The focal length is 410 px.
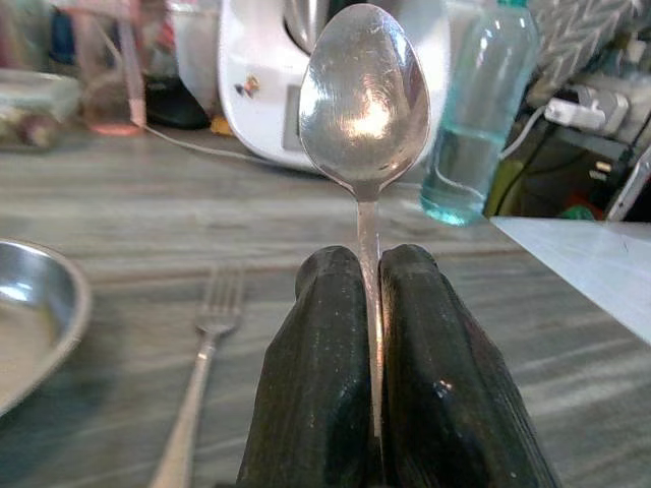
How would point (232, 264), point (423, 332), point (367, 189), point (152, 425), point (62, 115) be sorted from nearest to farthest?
point (423, 332), point (367, 189), point (152, 425), point (232, 264), point (62, 115)

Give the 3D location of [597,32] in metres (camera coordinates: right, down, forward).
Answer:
(0.395, -0.301, 0.594)

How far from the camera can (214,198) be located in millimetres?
403

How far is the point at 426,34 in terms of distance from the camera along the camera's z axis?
0.526 meters

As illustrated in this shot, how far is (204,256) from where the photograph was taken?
0.996 ft

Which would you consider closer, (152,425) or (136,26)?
(152,425)

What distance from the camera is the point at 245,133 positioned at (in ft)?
1.536

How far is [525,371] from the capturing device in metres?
0.246

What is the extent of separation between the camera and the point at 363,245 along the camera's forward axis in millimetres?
112

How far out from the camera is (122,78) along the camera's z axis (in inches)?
20.25

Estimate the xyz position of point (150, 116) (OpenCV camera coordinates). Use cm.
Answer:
(-24.7, -17.2, 57.3)

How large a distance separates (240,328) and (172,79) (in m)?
0.475

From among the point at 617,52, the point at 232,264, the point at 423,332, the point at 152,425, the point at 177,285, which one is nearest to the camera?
the point at 423,332

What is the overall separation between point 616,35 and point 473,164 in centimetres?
39.0

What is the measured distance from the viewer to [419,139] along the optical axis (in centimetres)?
12.4

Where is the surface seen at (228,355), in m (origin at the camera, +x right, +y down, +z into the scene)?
(-0.052, 0.062, 0.219)

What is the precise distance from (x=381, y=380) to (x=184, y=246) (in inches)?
10.53

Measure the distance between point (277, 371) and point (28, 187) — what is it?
0.401m

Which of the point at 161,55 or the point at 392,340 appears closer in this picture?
the point at 392,340

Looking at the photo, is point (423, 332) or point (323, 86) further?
point (323, 86)

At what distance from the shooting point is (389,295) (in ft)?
0.261

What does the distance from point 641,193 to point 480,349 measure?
0.615 metres

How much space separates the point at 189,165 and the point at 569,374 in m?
0.415
